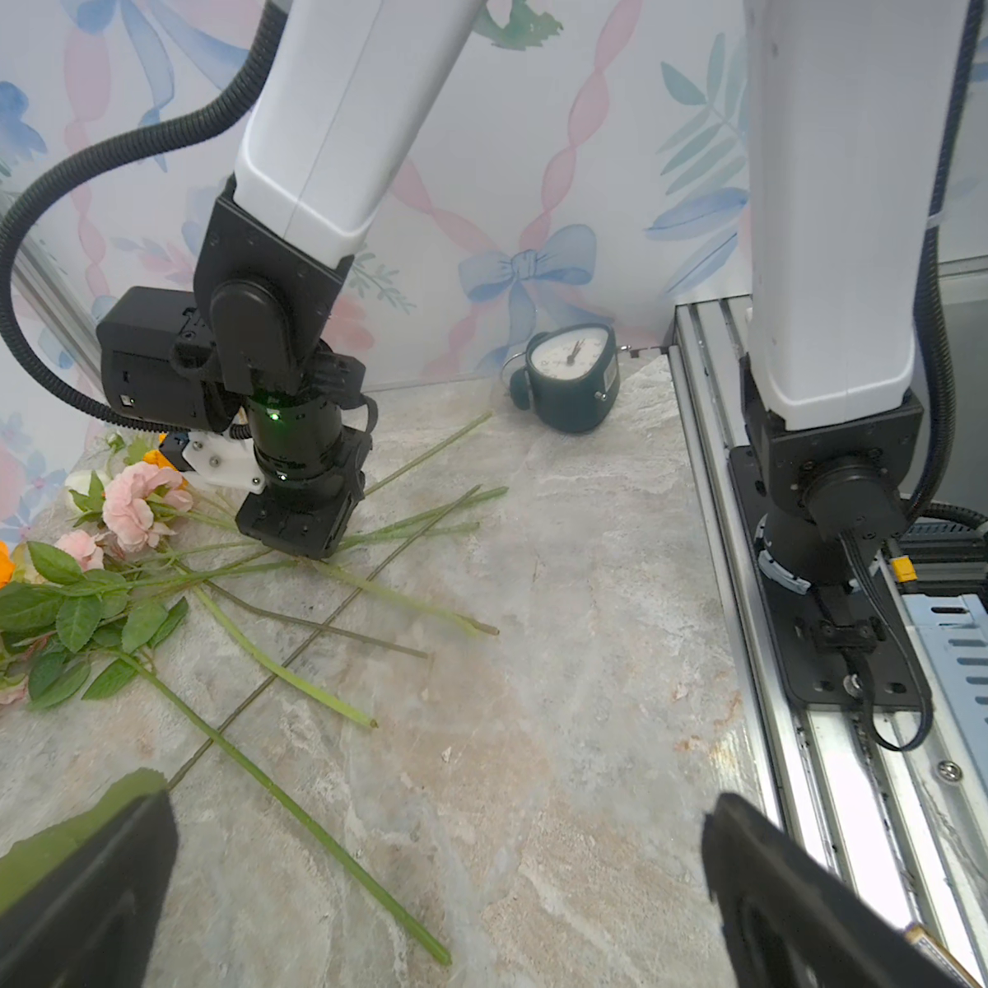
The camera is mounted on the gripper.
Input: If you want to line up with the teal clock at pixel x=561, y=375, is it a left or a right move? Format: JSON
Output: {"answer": "right"}
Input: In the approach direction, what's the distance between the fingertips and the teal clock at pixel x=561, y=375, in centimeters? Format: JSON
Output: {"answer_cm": 41.2}
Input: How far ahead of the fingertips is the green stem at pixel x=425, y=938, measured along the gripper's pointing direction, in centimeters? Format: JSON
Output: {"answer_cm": 10.4}
